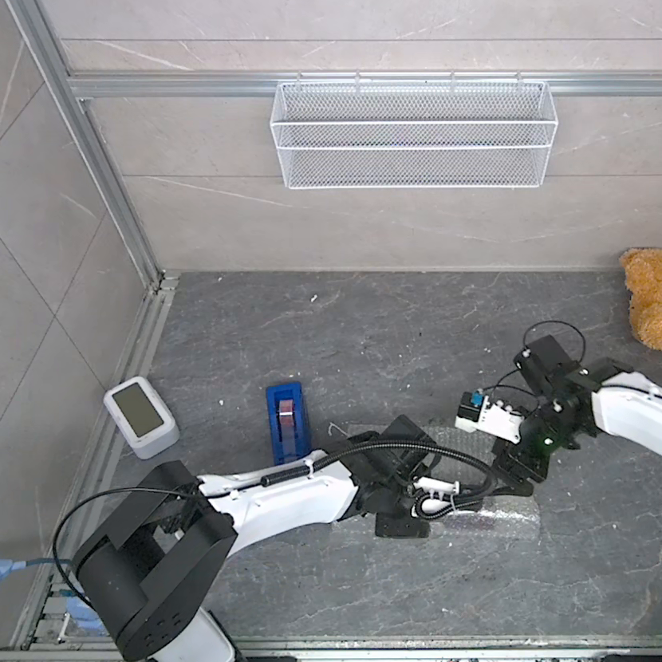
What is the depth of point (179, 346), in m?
1.117
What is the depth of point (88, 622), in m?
0.750
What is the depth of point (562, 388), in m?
0.684
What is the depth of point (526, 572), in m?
0.849
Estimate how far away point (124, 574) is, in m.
0.456
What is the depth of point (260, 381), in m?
1.062
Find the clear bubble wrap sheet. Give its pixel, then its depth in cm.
(509, 516), 84.2 cm
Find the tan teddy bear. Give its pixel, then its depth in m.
(655, 306), 0.969 m
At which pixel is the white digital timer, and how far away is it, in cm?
(143, 418), 96.4 cm
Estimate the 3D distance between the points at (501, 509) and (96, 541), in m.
0.549
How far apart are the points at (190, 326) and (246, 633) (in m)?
0.583
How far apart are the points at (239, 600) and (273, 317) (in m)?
0.526
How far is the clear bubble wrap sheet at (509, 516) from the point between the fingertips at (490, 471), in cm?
6.9
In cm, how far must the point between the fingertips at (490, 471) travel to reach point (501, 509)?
5.7
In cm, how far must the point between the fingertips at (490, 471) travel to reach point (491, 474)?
7.8
